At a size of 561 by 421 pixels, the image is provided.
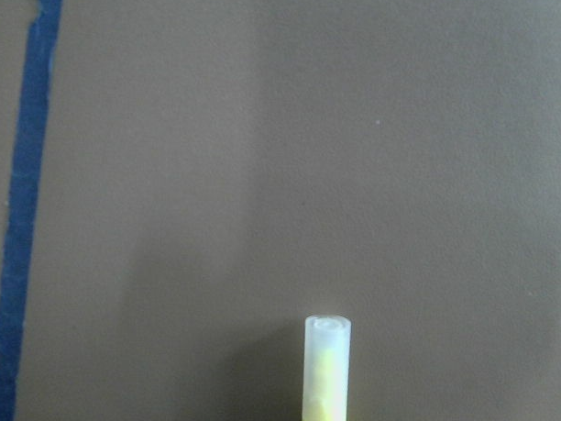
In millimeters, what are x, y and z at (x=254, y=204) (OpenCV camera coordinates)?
(-9, -2, 149)

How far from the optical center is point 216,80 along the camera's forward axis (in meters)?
0.144

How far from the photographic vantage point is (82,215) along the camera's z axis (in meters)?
0.148

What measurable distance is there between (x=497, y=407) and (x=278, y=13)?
0.535 feet

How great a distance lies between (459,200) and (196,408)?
0.121m

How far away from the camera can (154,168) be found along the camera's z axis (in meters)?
0.147

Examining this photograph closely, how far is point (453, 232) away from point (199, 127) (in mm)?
97

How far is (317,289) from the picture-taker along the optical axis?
0.499ft

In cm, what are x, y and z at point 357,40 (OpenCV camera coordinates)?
(2.6, -5.8, 14.4)

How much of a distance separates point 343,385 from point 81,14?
0.511 feet

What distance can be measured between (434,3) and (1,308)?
185 millimetres

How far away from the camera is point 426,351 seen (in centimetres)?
15.5

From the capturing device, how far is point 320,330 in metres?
0.147

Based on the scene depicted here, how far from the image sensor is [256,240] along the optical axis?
0.493 feet

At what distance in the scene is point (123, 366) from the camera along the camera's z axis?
0.505 ft

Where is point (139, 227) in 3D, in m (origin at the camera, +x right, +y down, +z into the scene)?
(-0.049, 0.006, 0.149)

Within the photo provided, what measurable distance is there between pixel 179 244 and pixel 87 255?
0.106 feet

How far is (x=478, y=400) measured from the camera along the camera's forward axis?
0.157 meters
